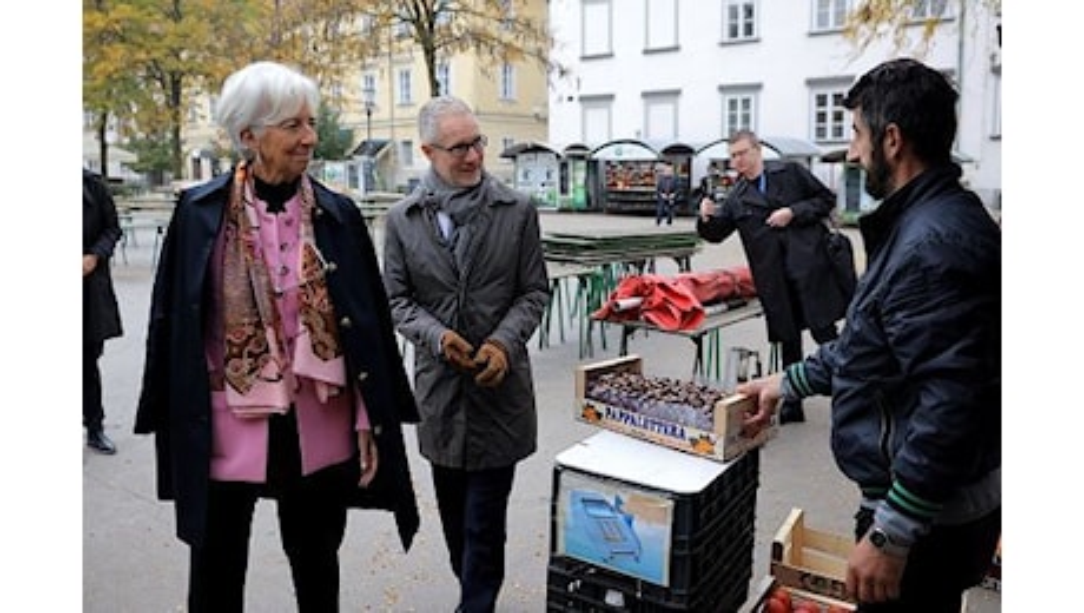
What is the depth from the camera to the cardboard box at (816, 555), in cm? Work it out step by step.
Edges: (802, 509), (803, 591)
Physical size parallel to the image plane ~ 25.7 cm
Size in pixels = sqrt((803 - 802)**2 + (591 - 509)**2) = 82 px
Focal length ~ 970 px
Depth = focal length * physical size / size in pixels = 970 * 25.7 / 82 = 304.0 cm
